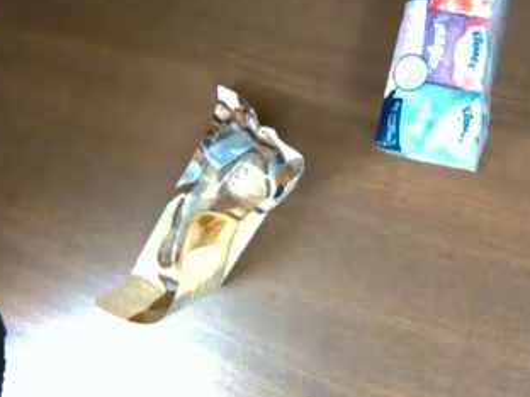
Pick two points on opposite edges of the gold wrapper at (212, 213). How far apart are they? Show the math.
Actual size ≈ 17.9 cm
Edge pixels: (150, 324), (261, 127)
Size in pixels = √((261 - 150)² + (324 - 127)²) = 226 px
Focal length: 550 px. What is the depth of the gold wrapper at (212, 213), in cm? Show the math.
Depth = focal length × actual size / size in pixels = 550 × 17.9 / 226 = 43.6 cm
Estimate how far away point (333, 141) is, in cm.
47.0
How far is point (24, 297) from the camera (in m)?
0.539
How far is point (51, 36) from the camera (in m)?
0.574
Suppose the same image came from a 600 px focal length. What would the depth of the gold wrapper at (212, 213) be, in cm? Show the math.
Depth = focal length × actual size / size in pixels = 600 × 17.9 / 226 = 47.5 cm
